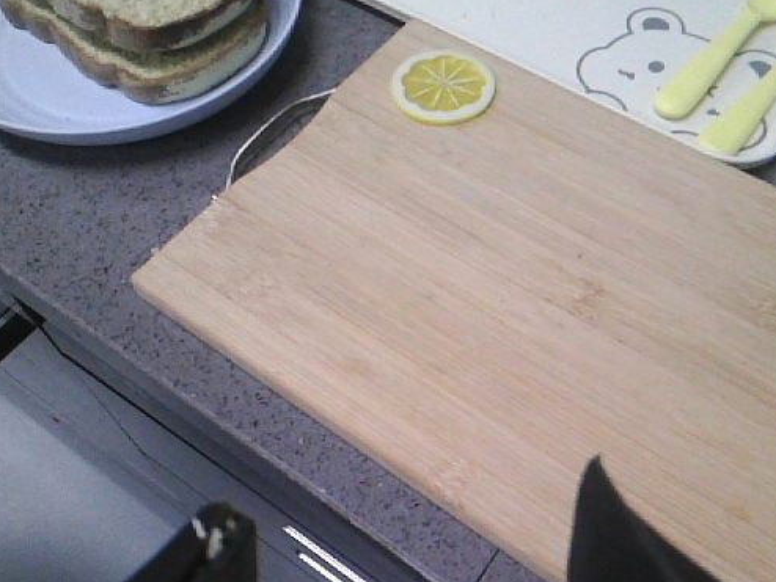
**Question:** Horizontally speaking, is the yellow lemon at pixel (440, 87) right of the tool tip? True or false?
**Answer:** True

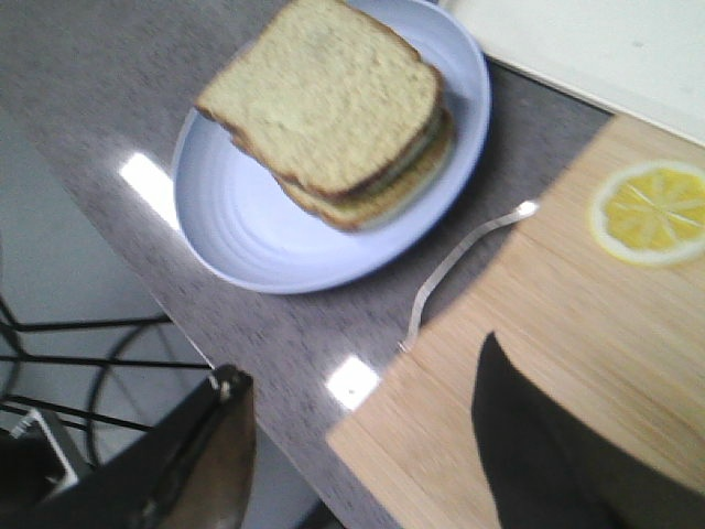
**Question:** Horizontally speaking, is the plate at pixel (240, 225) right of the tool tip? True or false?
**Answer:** False

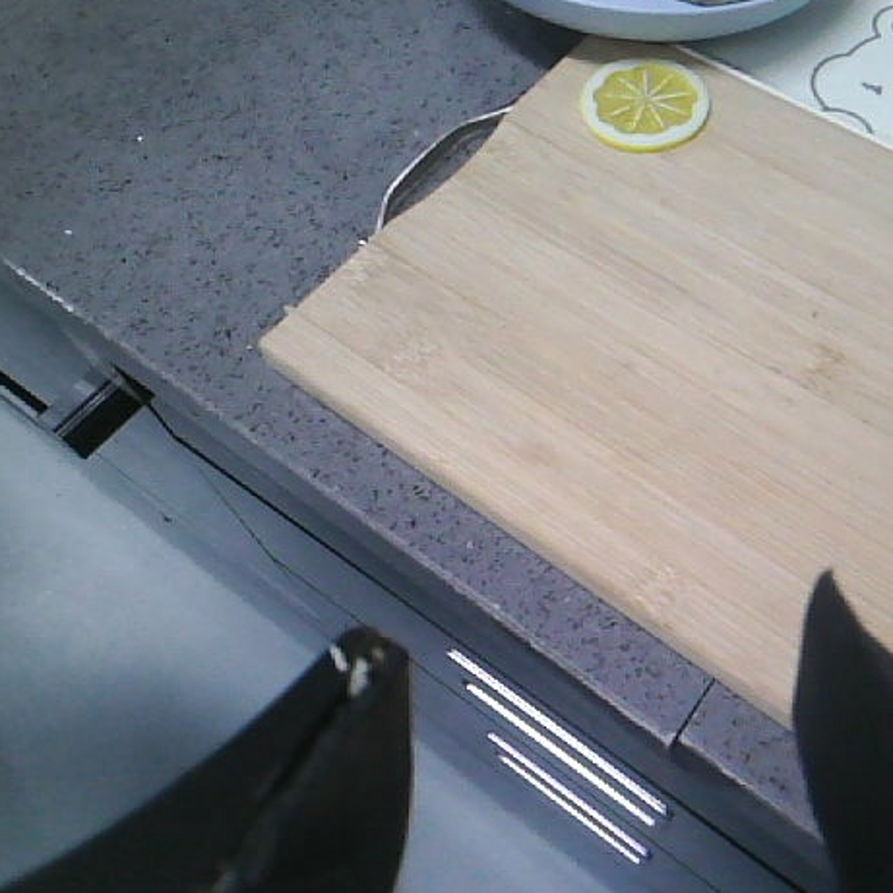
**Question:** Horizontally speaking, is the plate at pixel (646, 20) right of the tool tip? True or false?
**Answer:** True

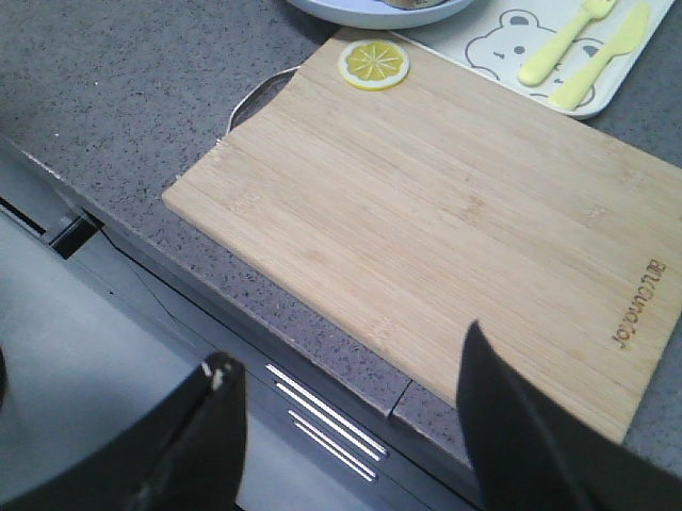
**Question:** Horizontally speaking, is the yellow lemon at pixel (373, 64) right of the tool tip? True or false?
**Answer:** True

